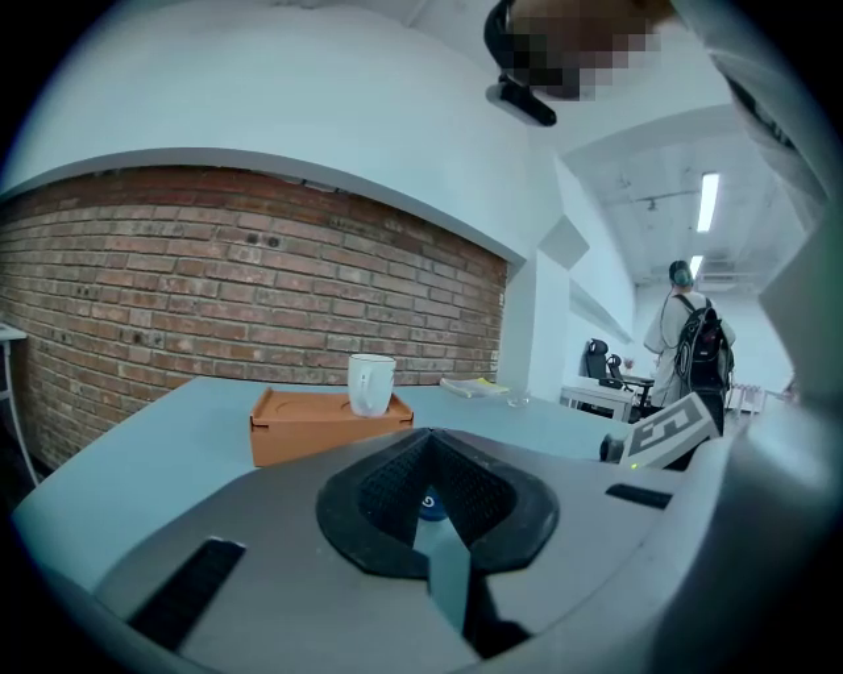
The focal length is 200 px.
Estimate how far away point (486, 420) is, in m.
0.494
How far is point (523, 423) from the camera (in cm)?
48.6
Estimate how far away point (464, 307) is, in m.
0.889
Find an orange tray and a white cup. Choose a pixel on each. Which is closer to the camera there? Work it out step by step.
Orange tray: pixel (328, 424), depth ≈ 24.6 cm
White cup: pixel (369, 383), depth ≈ 27.6 cm
Comparison: 24.6 < 27.6
Closer to the camera: orange tray
